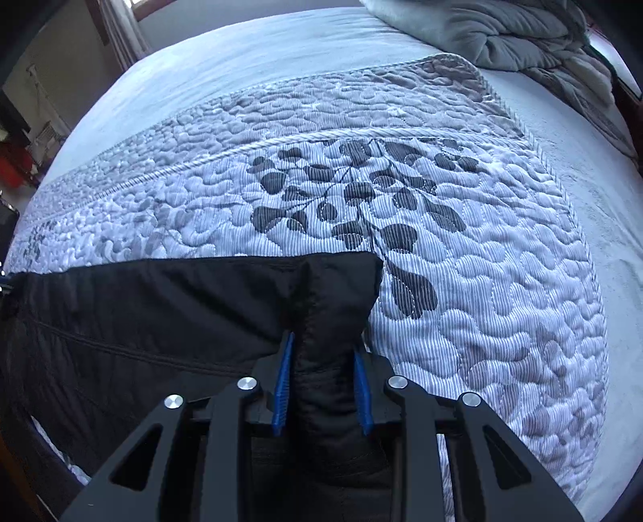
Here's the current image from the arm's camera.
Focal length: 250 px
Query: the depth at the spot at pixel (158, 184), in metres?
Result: 0.207 m
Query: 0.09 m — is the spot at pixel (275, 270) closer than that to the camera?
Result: nope
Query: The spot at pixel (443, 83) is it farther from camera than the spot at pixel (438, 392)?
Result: yep
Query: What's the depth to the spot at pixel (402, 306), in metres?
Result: 0.125 m
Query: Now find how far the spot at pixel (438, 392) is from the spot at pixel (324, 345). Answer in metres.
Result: 0.066 m
